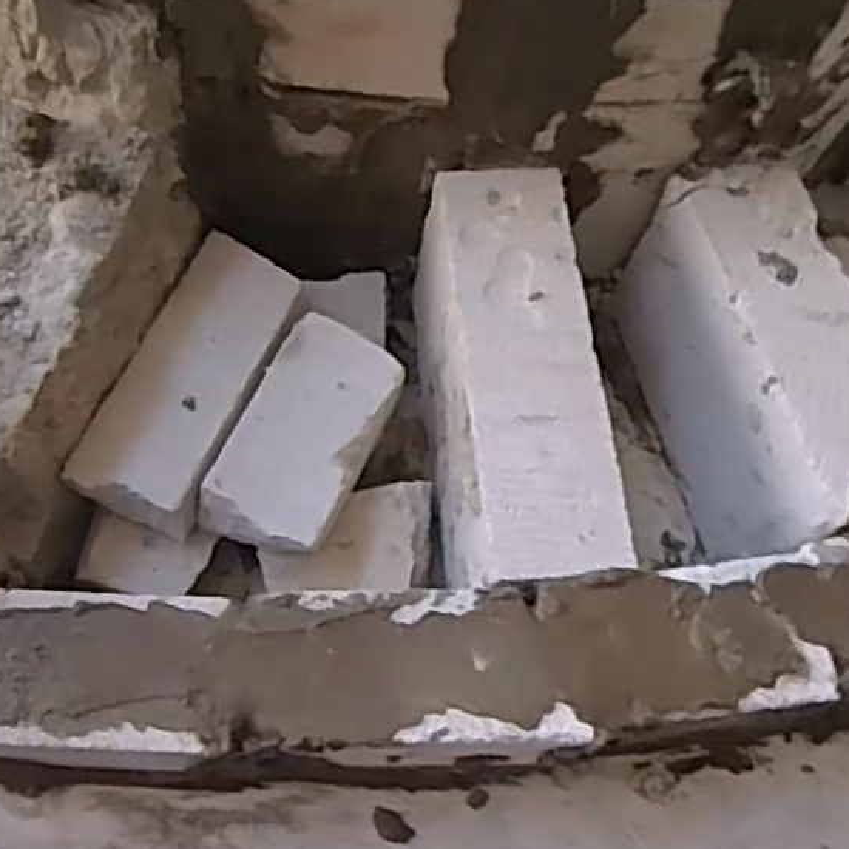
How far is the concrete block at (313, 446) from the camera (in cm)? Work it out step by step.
Endpoints: (364, 337), (244, 544)
Physical size ≈ 14.4 cm
Size in pixels = √((364 − 244)² + (544 − 337)²) = 239 px
Focal length ≈ 1020 px
Distance from the camera = focal length × physical size / size in pixels = 1020 × 14.4 / 239 = 61.5 cm
